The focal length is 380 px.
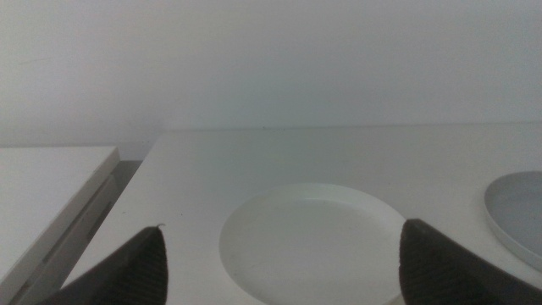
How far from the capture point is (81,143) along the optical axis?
0.662 metres

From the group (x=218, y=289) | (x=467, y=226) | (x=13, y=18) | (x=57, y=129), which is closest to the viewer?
(x=218, y=289)

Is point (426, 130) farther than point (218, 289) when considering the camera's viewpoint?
Yes

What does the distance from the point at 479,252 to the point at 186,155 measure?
390mm

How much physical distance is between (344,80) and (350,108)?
48mm

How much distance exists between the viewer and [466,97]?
0.616 m

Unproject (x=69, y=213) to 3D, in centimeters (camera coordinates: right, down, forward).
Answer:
(-24.2, 7.0, 45.4)

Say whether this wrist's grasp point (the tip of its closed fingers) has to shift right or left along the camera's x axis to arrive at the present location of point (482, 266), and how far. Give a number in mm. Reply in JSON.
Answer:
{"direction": "right", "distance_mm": 43}

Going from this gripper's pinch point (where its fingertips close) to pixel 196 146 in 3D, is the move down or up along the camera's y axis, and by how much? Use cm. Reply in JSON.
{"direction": "up", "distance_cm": 4.1}

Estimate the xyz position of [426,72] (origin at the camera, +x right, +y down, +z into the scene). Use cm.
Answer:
(23.5, -12.7, 59.7)

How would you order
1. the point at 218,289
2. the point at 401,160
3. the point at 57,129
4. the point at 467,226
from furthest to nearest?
1. the point at 57,129
2. the point at 401,160
3. the point at 467,226
4. the point at 218,289

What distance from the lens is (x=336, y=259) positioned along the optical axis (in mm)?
355

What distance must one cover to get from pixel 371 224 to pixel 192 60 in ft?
1.212

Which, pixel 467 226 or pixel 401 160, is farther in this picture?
pixel 401 160

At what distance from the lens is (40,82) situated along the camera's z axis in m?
0.610

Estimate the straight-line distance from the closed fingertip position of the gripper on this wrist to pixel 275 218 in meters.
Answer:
0.298

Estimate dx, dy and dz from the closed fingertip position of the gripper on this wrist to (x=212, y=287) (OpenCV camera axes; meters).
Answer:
(-0.057, 0.086, 0.211)

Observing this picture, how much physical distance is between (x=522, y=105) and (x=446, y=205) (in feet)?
1.035

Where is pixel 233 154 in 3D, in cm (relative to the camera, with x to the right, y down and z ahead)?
(-6.1, 0.0, 55.9)

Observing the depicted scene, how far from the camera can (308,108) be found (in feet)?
2.061

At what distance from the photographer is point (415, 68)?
1.951 feet

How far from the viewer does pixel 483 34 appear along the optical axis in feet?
1.866

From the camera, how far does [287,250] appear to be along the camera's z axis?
36.9 centimetres

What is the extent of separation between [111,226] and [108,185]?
16.5 centimetres

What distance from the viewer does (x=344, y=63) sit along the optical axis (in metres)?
0.592

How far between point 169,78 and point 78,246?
0.920ft

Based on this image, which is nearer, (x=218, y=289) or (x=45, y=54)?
(x=218, y=289)
